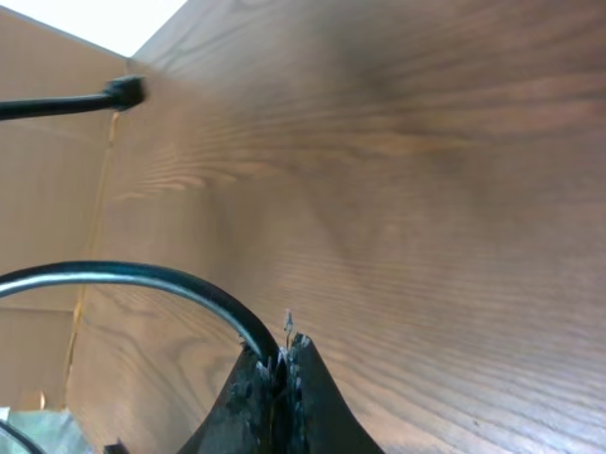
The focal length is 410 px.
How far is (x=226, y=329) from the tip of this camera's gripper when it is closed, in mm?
349

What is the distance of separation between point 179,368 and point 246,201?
22.6 cm

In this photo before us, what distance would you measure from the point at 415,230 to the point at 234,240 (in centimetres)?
22.5

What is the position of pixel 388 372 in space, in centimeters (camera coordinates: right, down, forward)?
(5.6, 9.7, 27.6)

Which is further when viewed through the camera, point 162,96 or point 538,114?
point 162,96

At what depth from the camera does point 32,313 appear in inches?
32.25

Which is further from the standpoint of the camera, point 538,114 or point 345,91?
point 345,91

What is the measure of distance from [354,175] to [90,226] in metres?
0.769

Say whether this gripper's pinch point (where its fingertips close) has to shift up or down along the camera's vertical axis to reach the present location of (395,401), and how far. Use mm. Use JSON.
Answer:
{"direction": "down", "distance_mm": 78}

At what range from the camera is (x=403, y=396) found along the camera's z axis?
0.869 ft

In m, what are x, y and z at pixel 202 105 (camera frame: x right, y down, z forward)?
(-0.142, -0.172, 0.566)

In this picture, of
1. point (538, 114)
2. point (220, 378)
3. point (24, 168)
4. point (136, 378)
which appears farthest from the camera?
point (24, 168)

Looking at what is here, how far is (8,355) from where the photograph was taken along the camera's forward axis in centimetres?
79.2

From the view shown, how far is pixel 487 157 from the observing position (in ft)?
0.822

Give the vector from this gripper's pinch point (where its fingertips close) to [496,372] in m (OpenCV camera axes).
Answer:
(0.111, 0.044, 0.132)

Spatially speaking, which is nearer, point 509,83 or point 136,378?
point 509,83

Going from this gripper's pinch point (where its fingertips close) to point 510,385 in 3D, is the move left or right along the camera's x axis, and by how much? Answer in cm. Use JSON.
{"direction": "right", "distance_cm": 11.5}

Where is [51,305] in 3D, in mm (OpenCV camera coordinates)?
(-545, 171, 842)

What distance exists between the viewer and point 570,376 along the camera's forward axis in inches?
7.99

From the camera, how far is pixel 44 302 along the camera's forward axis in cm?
83.5

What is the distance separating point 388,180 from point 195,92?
1.330ft

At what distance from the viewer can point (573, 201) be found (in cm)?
21.4

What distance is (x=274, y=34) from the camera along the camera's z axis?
1.489 feet

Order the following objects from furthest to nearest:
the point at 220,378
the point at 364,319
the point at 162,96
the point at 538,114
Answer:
the point at 162,96, the point at 220,378, the point at 364,319, the point at 538,114

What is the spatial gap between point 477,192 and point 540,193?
0.034 meters

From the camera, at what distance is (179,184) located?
581 millimetres
